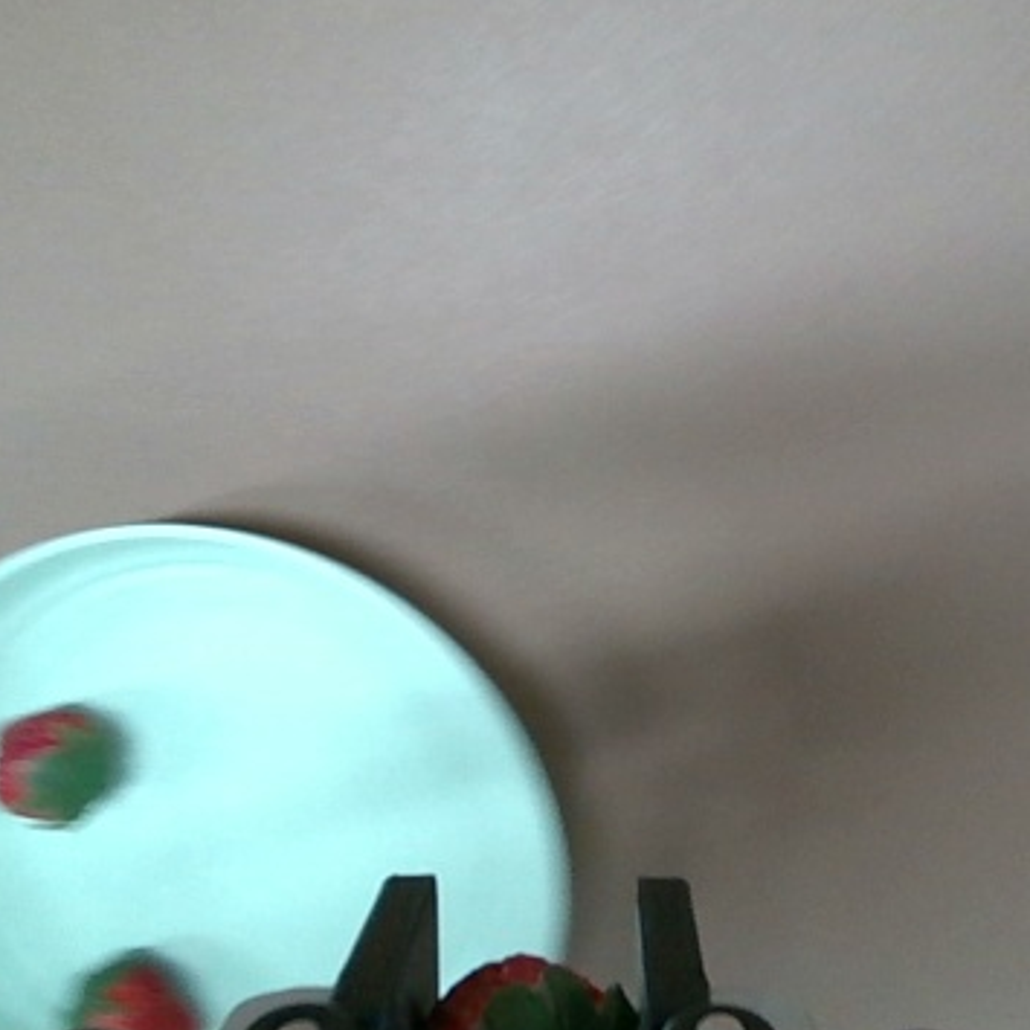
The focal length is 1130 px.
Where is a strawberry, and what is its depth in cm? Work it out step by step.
Location: (62, 752)
Endpoints: (56, 709), (56, 825)
Size in the image = 825 - 709 = 116 px
Physical size ≈ 3.1 cm
Depth = focal length × physical size / size in the image = 1130 × 3.1 / 116 = 30.2 cm
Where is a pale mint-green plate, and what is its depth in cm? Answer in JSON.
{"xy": [320, 744], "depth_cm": 31.5}
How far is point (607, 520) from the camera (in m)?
0.301
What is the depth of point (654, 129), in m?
0.278
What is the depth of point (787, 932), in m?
0.324
